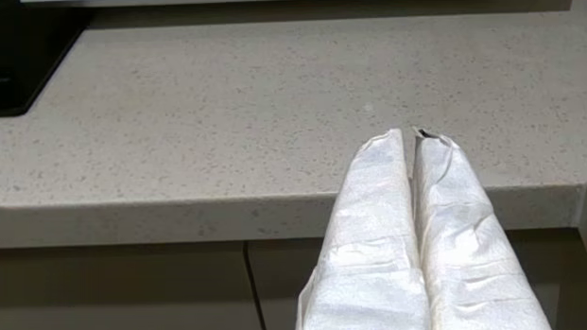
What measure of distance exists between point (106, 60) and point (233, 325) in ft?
0.790

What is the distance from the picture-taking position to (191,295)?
1.505ft

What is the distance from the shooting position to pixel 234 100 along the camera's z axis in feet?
1.501

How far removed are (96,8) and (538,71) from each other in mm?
401

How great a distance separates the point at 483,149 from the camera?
0.384 meters

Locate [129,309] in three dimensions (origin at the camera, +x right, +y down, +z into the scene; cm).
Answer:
(-12.5, 11.1, 47.4)

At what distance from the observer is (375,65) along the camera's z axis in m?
0.472

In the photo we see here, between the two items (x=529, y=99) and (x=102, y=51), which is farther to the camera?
(x=102, y=51)

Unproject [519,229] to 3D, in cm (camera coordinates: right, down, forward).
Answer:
(14.5, 4.1, 37.7)

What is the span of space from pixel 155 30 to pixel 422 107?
25.5cm

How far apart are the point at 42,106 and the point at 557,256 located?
391 mm

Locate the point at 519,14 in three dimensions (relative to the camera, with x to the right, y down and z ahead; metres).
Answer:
(0.193, -0.128, 0.506)

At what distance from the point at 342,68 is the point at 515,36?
144 mm

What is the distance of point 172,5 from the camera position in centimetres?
58.2

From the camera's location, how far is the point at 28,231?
0.405 meters

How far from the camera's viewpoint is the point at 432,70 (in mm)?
458

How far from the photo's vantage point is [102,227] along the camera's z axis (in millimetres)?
399

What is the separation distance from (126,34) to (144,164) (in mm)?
183

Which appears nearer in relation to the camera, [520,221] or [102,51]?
[520,221]

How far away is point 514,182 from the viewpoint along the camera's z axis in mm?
359

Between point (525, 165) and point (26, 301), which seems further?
point (26, 301)
